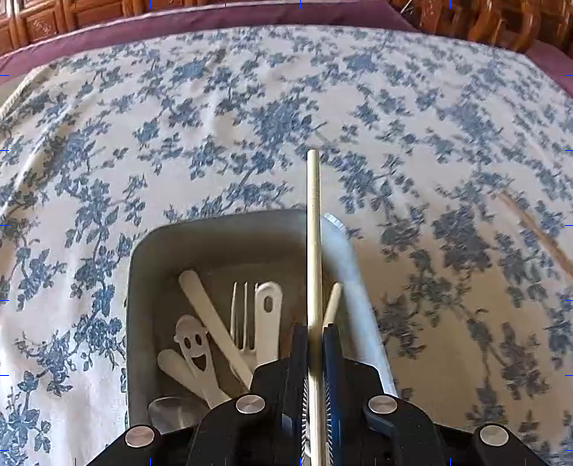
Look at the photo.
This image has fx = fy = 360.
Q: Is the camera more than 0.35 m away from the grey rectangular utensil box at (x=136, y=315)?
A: no
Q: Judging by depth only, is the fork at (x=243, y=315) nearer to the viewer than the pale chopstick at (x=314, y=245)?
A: no
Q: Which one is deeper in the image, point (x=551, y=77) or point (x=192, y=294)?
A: It would be point (x=551, y=77).
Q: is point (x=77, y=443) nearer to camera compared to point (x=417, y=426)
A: no
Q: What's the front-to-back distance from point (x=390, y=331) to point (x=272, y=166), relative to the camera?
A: by 0.091 m
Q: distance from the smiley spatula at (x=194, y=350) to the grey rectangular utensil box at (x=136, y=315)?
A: They're about 0.042 m apart.
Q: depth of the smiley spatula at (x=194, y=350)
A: Around 0.197 m.
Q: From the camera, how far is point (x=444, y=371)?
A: About 0.201 m.
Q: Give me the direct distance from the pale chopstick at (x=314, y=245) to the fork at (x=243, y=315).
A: Just about 0.096 m.
